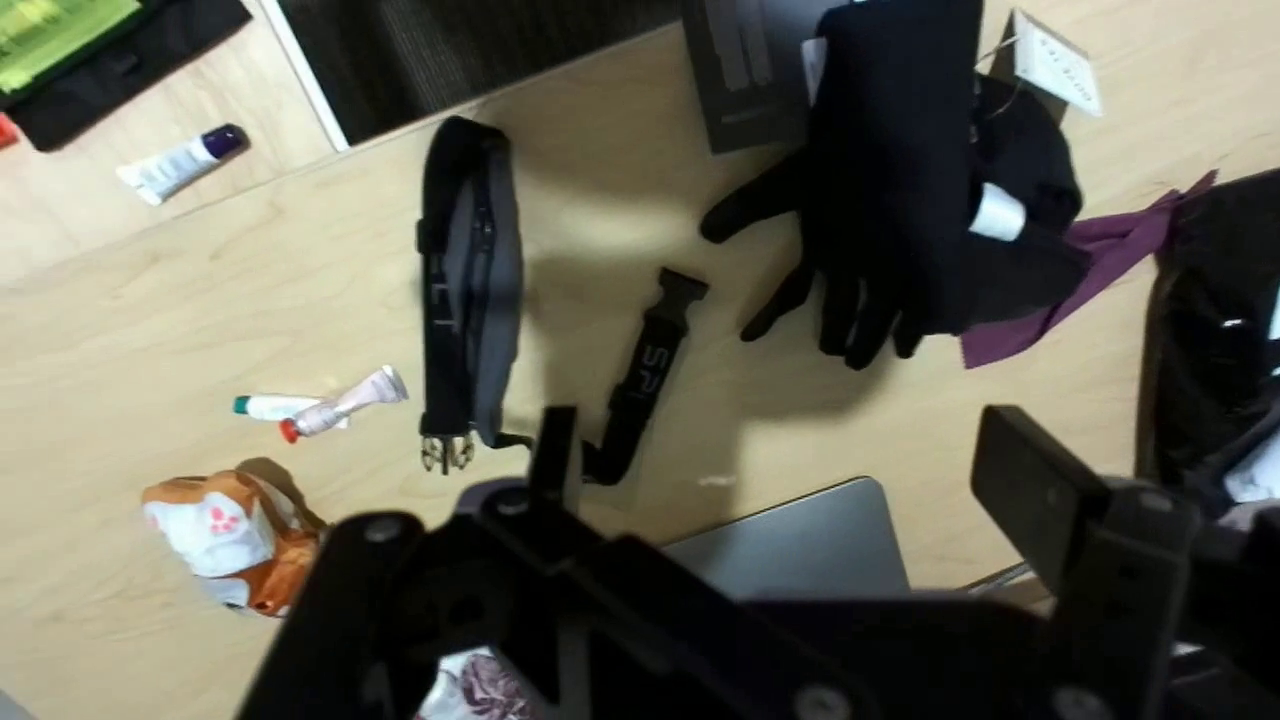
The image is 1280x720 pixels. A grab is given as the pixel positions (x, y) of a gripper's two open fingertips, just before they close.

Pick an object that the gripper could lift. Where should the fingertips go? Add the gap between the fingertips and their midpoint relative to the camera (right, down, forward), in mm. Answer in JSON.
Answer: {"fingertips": [[613, 361], [674, 381]], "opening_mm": 47, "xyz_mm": [0, 6, 509]}

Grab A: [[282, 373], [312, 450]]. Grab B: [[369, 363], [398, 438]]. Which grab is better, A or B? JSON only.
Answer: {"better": "A", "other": "slips"}

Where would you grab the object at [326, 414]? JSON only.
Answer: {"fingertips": [[304, 386], [323, 440]]}

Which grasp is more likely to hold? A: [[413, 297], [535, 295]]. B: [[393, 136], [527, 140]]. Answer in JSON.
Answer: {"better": "A", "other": "off_balance"}

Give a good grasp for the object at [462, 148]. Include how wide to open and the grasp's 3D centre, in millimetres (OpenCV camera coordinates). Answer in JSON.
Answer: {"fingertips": [[407, 303], [539, 307]], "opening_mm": 83, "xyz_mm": [-109, -36, 469]}

